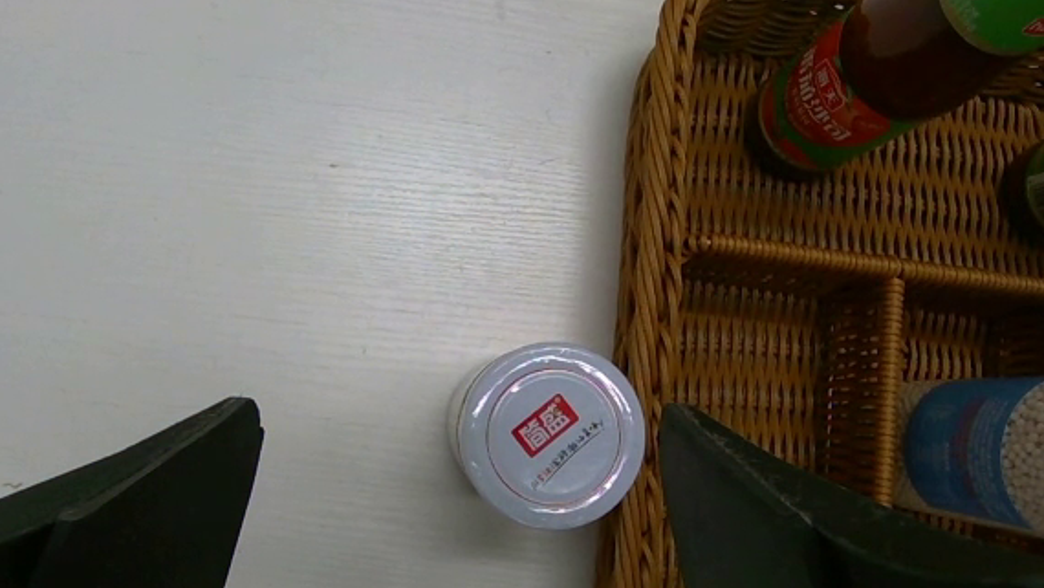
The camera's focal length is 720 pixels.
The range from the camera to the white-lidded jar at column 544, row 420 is 9.2 inches.
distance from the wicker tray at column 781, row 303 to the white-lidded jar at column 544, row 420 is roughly 6.5 inches
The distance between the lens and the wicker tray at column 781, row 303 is 13.3 inches.
